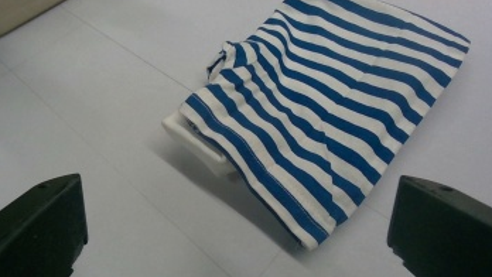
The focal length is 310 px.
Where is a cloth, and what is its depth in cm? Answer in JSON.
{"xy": [332, 102], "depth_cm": 21.9}
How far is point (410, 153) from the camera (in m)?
0.212
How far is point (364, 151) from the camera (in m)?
0.192
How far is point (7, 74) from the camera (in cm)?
30.0
